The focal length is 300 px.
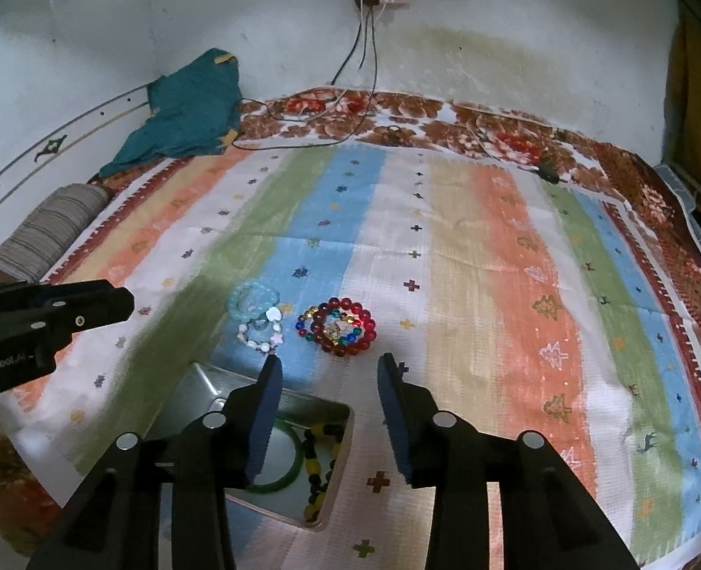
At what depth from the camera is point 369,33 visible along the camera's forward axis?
722mm

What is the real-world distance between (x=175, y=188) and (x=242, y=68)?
0.665 meters

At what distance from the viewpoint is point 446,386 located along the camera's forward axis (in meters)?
0.273

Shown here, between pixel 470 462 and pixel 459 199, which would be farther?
pixel 459 199

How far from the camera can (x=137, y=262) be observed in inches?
15.95

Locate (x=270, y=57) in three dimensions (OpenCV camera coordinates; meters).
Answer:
(-0.275, -0.827, 0.830)

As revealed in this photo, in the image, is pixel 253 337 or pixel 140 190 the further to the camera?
pixel 140 190

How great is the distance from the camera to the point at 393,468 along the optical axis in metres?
0.214

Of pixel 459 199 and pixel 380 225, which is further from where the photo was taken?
pixel 459 199

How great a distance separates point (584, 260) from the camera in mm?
416

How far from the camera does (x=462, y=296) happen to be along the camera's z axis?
35.0cm

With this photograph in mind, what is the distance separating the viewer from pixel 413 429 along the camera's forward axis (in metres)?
0.077

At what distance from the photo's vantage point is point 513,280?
37.0 centimetres

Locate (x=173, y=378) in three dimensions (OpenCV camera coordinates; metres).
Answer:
(-0.187, 0.099, 0.268)

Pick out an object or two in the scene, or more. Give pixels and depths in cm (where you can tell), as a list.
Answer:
- tin (198, 388): 22.6 cm
- yellow-and-dark bead bracelet (317, 462)
- red bracelet (337, 325)
- green bangle (287, 482)
- striped cloth (482, 276): 37.5 cm

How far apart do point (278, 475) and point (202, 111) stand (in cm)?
98.4

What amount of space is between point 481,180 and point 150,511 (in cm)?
68.8

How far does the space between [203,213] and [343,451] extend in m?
0.476
